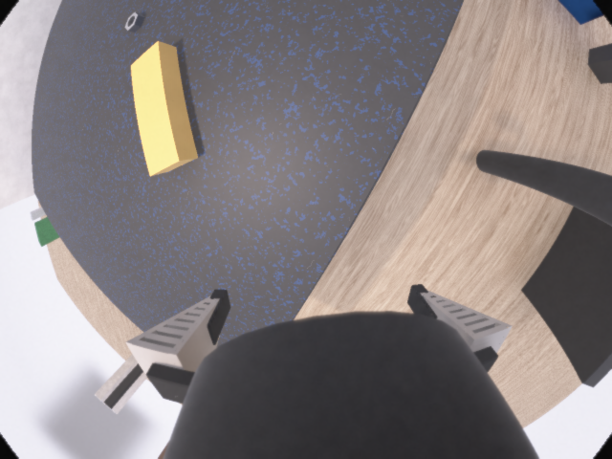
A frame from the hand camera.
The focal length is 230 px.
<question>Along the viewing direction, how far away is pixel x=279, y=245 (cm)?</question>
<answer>I'd estimate 22.0 centimetres.</answer>
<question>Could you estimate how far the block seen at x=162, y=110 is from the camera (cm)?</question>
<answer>Estimated at 16.7 centimetres.</answer>
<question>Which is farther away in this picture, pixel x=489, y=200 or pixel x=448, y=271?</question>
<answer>Pixel x=448, y=271, it's more distant.</answer>
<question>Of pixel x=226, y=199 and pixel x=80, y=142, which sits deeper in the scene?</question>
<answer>Pixel x=80, y=142 sits farther back.</answer>
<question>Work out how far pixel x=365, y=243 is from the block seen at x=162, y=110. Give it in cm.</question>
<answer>That's roughly 86.6 centimetres.</answer>
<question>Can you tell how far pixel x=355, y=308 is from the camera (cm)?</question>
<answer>Roughly 105.4 centimetres from the viewpoint.</answer>
